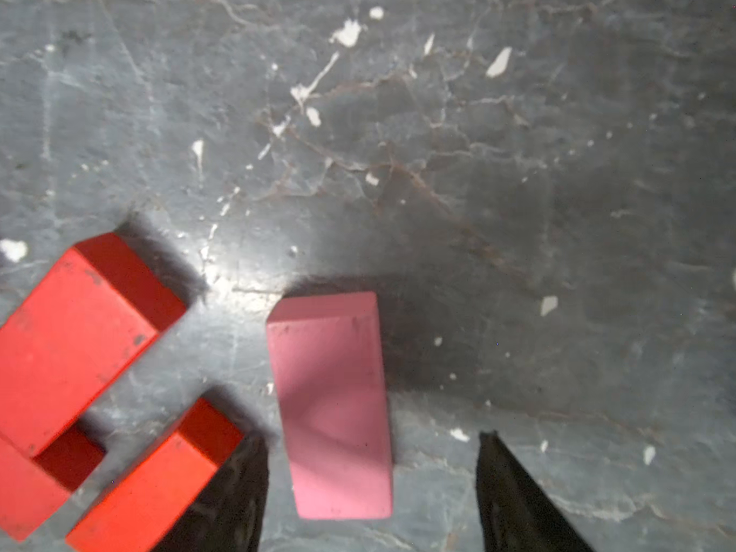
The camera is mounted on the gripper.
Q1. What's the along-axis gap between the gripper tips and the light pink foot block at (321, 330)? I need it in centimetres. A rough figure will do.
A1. Approx. 1 cm

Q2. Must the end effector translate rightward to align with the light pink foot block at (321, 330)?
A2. No

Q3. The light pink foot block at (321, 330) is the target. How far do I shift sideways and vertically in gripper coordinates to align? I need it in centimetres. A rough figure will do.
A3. Left: 1 cm, up: 3 cm

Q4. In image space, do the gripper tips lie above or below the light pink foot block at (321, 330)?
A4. Below

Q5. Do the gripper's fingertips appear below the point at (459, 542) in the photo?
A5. No

